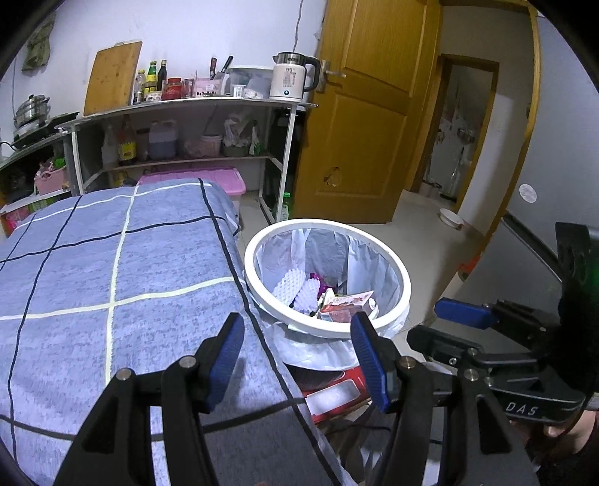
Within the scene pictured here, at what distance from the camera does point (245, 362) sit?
7.24 inches

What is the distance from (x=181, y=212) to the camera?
1.197 ft

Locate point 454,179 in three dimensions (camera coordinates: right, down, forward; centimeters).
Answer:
(244.6, -120.7, 281.1)

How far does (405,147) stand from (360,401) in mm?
1474

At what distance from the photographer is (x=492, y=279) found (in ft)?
1.667

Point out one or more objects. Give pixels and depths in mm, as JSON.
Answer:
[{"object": "metal shelf", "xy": [288, 143], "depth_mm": 930}, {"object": "white round trash bin", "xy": [397, 270], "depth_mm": 335}, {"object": "blue checked tablecloth", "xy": [112, 269], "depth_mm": 234}, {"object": "red stool", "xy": [337, 389], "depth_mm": 422}, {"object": "kettle", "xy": [290, 80], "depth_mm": 739}]

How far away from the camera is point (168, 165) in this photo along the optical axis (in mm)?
1046

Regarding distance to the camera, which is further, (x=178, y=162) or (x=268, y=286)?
(x=178, y=162)

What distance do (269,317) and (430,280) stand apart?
1244 millimetres

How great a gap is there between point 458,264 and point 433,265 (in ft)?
1.033

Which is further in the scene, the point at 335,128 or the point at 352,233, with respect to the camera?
the point at 335,128

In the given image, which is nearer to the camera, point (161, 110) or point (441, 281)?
point (161, 110)

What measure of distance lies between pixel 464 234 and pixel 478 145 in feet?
3.146

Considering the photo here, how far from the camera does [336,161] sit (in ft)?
3.965

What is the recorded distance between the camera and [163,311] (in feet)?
0.682

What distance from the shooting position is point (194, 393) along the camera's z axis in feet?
0.206

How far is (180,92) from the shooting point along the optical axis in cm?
85.2

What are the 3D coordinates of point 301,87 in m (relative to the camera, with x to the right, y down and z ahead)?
(0.024, -0.725, 0.788)
